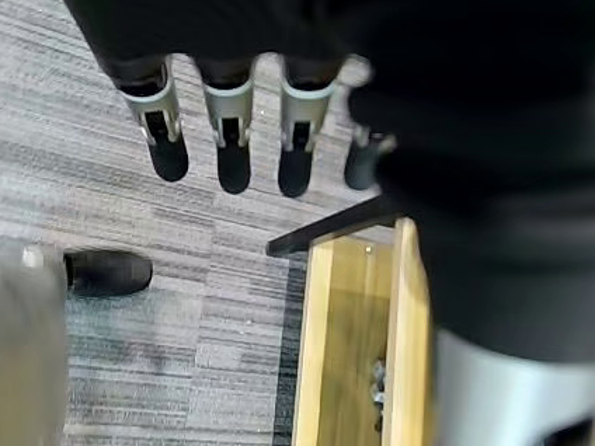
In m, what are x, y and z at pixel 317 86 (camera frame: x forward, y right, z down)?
(0.110, 0.005, -0.033)

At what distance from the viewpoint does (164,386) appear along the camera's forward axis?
591 mm

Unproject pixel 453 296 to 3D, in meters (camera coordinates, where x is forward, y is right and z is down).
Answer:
(0.065, 0.024, 0.011)

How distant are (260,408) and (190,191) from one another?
0.341 metres

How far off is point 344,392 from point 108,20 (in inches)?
22.43

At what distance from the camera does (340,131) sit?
0.797 meters

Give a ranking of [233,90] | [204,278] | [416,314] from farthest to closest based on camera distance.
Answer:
1. [204,278]
2. [416,314]
3. [233,90]

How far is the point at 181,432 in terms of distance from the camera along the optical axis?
58.7cm

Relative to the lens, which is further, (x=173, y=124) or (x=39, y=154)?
(x=39, y=154)

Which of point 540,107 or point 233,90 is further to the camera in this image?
point 233,90

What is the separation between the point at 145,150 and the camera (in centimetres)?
64.6

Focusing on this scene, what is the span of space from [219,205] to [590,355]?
63.5 centimetres

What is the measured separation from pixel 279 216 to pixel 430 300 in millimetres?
642

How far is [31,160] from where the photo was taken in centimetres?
58.6

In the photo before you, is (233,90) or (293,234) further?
(293,234)

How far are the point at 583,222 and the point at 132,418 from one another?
2.070 ft

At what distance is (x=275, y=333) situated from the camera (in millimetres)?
669

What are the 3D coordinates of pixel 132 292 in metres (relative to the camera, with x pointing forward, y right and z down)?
(0.589, -0.222, 0.095)

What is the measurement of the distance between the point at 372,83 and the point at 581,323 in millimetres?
46

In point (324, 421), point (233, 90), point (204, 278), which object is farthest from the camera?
point (204, 278)

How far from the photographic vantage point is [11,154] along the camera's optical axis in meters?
0.578

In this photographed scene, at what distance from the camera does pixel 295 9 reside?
71 mm

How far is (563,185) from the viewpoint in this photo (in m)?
0.052
